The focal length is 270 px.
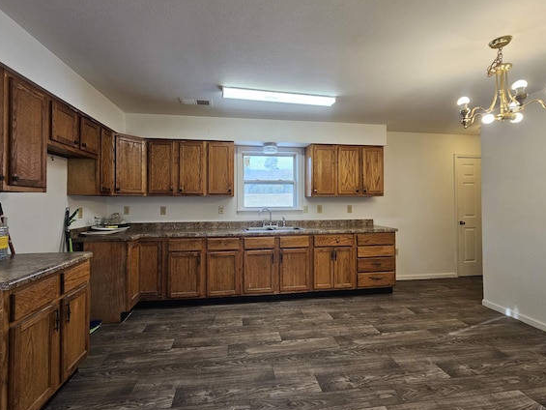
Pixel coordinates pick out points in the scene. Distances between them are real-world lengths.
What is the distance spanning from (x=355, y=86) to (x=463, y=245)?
3658mm

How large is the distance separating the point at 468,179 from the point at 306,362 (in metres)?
4.34

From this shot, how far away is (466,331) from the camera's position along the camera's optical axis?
2.77m

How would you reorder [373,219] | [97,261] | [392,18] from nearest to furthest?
[392,18]
[97,261]
[373,219]

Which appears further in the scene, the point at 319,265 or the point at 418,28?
the point at 319,265

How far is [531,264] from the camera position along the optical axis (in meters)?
2.97

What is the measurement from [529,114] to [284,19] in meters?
2.88

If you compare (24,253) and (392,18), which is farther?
(24,253)

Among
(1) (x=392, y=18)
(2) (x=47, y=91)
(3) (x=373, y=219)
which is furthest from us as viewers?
(3) (x=373, y=219)

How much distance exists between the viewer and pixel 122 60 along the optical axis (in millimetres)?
2170

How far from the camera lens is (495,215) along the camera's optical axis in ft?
10.9

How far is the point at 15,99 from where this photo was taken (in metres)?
1.70

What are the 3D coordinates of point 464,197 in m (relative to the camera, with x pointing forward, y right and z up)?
(4.75, 3.25, 0.13)

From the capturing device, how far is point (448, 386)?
76.8 inches

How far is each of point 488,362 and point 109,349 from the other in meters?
3.10

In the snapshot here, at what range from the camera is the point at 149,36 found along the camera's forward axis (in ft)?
6.05

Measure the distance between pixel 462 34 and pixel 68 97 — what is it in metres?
3.08

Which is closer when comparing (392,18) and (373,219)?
(392,18)

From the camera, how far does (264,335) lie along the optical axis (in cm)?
265

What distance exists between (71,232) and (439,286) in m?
4.90

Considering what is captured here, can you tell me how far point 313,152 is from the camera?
3.94m

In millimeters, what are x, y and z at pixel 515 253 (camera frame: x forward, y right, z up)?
(3130, 2678, -534)

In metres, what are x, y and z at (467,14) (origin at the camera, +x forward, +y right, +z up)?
(1.66, 1.17, 1.16)
